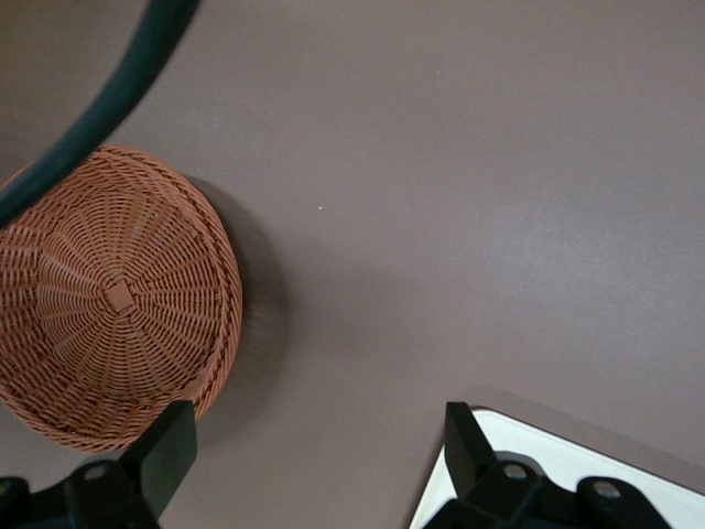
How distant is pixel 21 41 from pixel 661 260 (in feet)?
2.22

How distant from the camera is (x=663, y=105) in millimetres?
367

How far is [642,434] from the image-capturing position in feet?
1.25

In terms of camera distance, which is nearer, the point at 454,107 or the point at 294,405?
the point at 454,107

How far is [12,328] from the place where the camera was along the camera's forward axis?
0.44 m

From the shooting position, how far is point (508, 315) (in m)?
0.40

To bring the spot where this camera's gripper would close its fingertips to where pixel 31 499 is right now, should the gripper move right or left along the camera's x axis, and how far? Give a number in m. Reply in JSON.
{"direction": "left", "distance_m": 0.065}

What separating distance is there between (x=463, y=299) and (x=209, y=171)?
281 millimetres

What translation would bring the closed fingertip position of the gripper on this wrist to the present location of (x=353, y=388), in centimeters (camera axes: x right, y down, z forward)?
(1.0, 6.4, 25.7)

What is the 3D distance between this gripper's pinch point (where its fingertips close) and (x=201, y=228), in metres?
0.26

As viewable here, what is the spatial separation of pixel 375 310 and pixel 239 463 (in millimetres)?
216

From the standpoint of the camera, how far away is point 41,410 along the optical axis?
16.65 inches

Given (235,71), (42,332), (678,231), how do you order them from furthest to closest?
(42,332) > (235,71) > (678,231)

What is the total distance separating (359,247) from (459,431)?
0.30 m

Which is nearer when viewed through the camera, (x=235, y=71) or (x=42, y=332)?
(x=235, y=71)

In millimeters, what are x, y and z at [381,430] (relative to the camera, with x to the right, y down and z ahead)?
(26, 157, 419)

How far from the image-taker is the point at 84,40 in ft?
1.47

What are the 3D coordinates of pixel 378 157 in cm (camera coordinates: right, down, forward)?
(2.2, -10.8, 40.6)

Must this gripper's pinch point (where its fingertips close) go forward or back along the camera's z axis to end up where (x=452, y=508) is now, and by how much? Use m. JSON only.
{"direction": "back", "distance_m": 0.079}

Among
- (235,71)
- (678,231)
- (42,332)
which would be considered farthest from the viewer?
(42,332)

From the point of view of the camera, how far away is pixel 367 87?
40.5 cm

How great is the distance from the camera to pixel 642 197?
373mm

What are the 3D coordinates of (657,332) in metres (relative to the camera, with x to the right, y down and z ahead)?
(0.267, 0.055, 0.376)

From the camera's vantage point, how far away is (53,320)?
0.45 m

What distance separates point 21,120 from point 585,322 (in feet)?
2.02

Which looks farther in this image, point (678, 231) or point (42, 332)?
point (42, 332)

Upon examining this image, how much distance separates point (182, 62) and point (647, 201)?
18.19 inches
